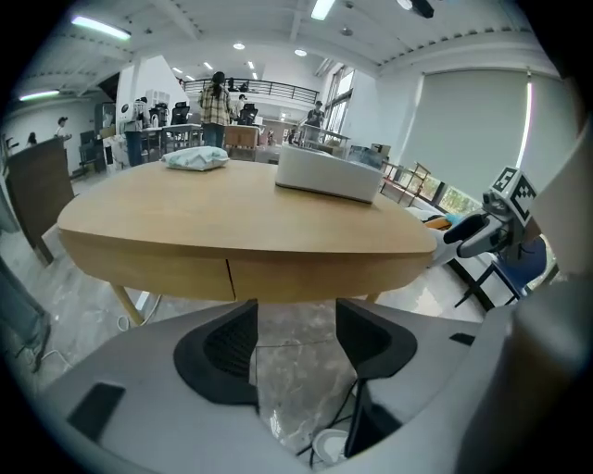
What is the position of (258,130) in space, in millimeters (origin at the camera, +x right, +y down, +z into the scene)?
(-755, -2008, 2295)

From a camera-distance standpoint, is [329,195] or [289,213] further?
[329,195]

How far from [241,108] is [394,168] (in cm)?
391.0

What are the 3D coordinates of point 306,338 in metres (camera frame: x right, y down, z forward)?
(0.033, 0.381, 0.438)

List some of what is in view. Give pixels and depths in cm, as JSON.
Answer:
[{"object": "white box", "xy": [329, 173], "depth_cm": 28.6}, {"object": "crumpled cloth", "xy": [195, 160], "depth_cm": 28.1}]

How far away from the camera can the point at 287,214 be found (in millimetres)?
198

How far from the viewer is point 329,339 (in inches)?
17.54

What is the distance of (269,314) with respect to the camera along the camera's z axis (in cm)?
48.9

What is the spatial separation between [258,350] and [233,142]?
3.103 m

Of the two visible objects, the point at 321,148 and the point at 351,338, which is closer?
the point at 351,338

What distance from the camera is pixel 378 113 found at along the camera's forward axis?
2.194m

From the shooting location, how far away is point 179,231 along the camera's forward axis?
0.123 metres

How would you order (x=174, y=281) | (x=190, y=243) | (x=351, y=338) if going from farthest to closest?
(x=174, y=281)
(x=190, y=243)
(x=351, y=338)

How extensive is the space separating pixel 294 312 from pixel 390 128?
325.6 centimetres

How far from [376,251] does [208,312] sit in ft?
0.604

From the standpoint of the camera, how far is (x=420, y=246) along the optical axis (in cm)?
20.7

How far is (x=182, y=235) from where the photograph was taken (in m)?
0.119

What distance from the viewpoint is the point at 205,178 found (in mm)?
269
